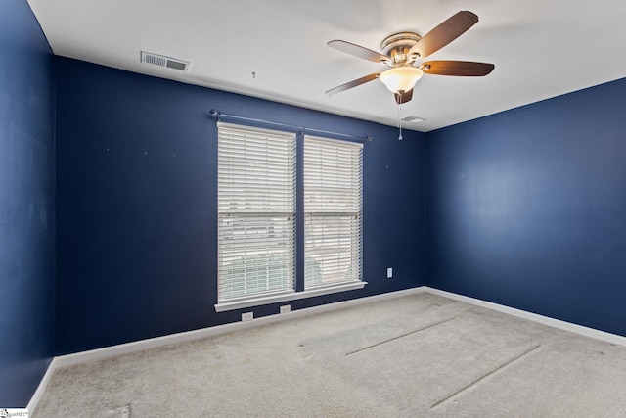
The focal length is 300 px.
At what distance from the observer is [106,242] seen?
274cm

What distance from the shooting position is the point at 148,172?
2.94 m

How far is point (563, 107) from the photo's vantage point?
11.3ft

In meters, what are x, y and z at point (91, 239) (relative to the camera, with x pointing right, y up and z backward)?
(-1.96, -0.27, -2.68)

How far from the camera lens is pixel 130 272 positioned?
2844mm

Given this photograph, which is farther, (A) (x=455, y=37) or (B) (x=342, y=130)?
(B) (x=342, y=130)

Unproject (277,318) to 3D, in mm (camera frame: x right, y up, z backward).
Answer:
(-422, -1296, -3578)

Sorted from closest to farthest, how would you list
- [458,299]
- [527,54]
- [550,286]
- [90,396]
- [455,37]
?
[455,37] < [90,396] < [527,54] < [550,286] < [458,299]

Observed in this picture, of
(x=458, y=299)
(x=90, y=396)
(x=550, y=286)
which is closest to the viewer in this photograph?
(x=90, y=396)

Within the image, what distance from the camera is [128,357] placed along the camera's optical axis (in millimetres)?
2695

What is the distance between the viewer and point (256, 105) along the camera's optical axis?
3512 mm

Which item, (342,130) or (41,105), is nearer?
(41,105)

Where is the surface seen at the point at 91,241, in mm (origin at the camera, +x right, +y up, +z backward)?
(-1964, -286, -2682)

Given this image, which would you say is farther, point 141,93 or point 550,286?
point 550,286

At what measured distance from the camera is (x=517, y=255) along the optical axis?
3.86m

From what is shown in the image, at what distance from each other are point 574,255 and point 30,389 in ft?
16.4

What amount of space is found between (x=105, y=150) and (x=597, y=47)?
14.0 feet

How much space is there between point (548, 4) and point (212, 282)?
11.6 ft

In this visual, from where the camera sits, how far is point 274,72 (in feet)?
9.58

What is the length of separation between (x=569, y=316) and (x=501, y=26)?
125 inches

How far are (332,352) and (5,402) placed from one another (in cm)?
220

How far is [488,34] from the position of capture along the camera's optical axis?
2.25 meters

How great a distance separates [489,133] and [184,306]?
14.5ft
